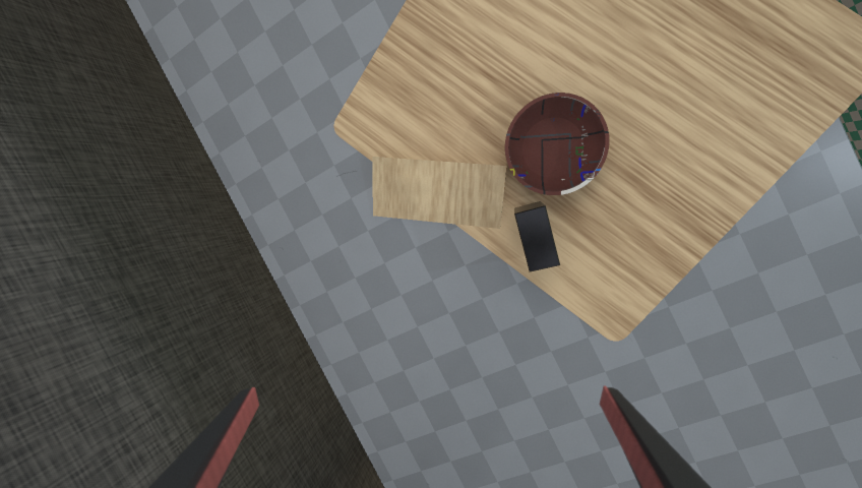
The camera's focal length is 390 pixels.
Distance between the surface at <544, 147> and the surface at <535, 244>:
10 centimetres
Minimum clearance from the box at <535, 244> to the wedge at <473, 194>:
1 centimetre
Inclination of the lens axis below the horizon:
75°
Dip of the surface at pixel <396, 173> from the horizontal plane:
10°
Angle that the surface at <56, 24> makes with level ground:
90°
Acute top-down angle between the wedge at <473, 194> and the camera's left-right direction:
4°
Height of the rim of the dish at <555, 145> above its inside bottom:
3 centimetres
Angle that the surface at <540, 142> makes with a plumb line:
90°
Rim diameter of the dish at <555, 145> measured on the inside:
8 centimetres
